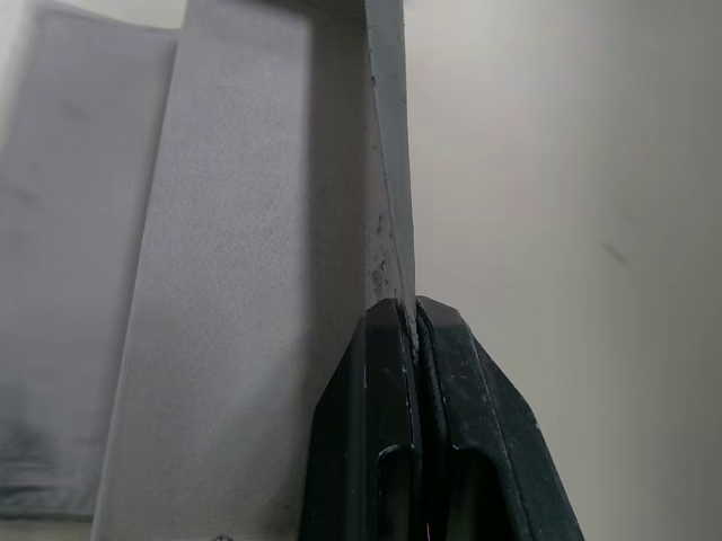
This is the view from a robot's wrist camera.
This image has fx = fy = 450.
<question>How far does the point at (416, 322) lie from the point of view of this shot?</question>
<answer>77 millimetres, roughly.</answer>
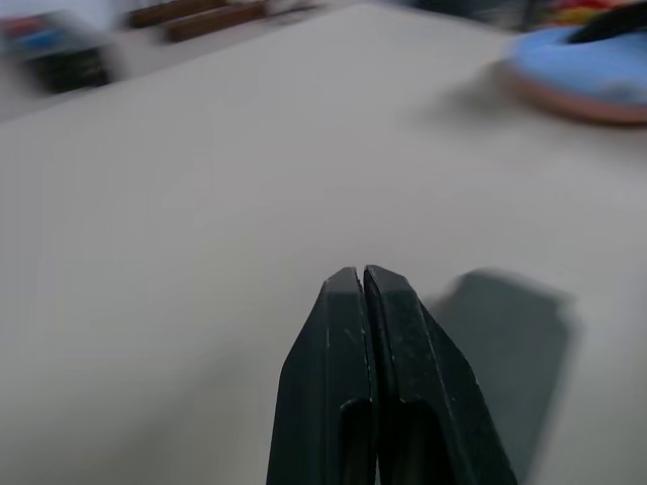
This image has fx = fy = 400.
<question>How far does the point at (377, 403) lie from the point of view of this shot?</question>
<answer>60 millimetres, roughly.</answer>
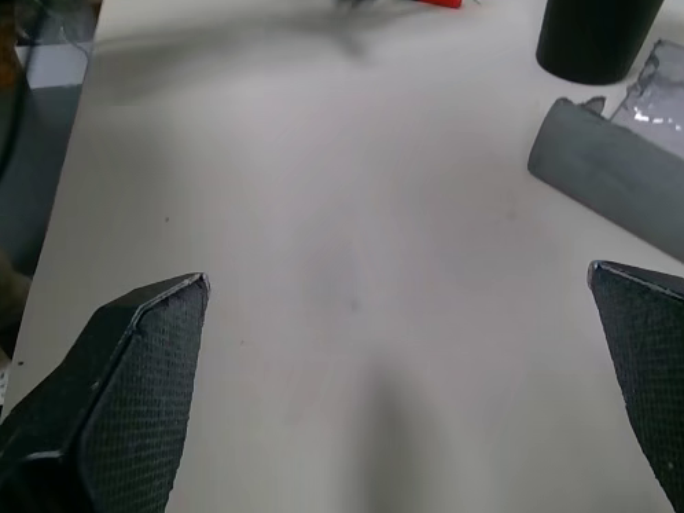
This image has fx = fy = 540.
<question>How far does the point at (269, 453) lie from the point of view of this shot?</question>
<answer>164 millimetres, roughly.</answer>
